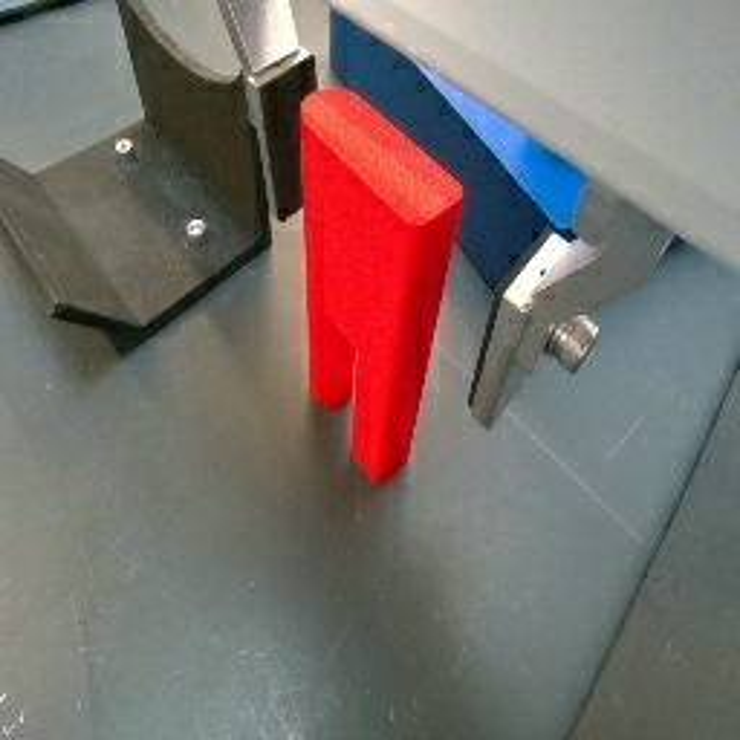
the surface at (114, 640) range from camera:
15.3 centimeters
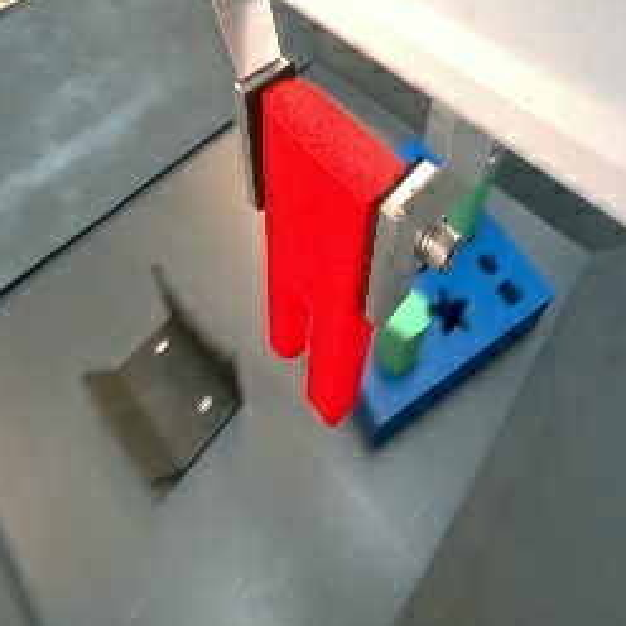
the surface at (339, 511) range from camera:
36.8 centimeters
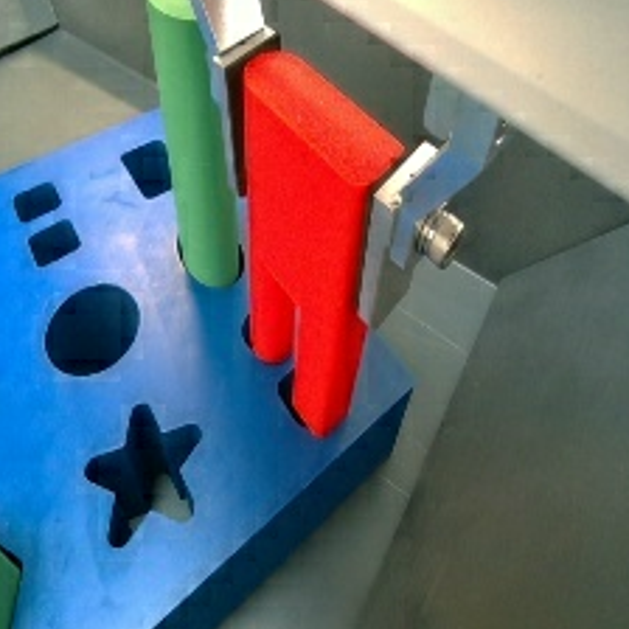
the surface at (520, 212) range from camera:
28.4 centimeters
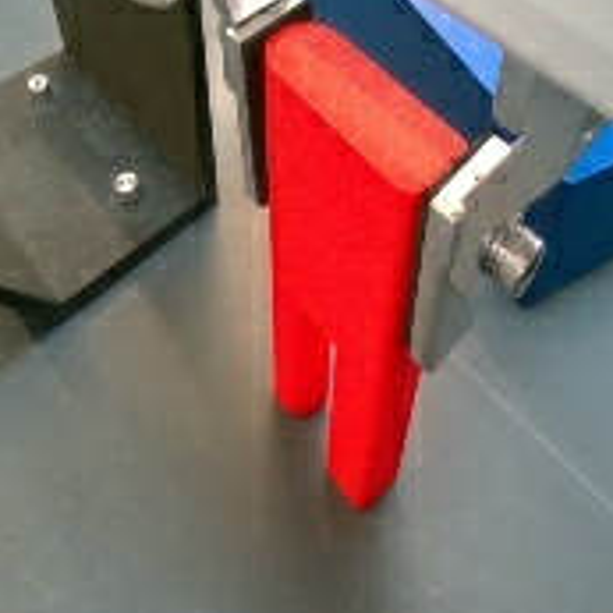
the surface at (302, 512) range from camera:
18.0 centimeters
